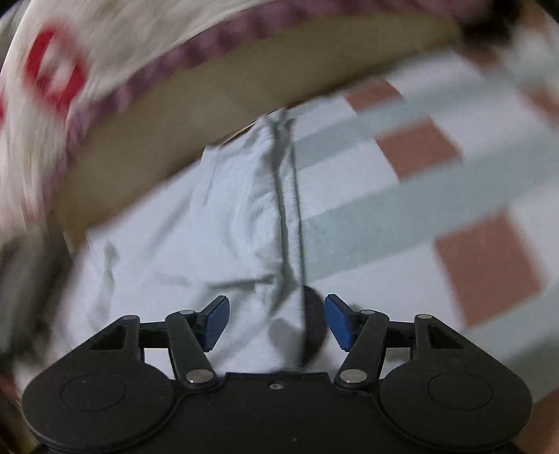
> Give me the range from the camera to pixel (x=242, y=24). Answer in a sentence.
The camera's distance to pixel (x=242, y=24) comes out to 0.239 meters.
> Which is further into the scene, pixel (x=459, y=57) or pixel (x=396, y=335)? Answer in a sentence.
Depth comparison of pixel (x=459, y=57) and pixel (x=396, y=335): the farther is pixel (x=459, y=57).
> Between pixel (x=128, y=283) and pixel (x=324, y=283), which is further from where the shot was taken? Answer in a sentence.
Between pixel (x=324, y=283) and pixel (x=128, y=283), the more distant from the lens is pixel (x=128, y=283).
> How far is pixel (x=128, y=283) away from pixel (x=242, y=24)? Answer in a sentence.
Going straight from pixel (x=128, y=283) to pixel (x=242, y=24) covers 0.408 meters.
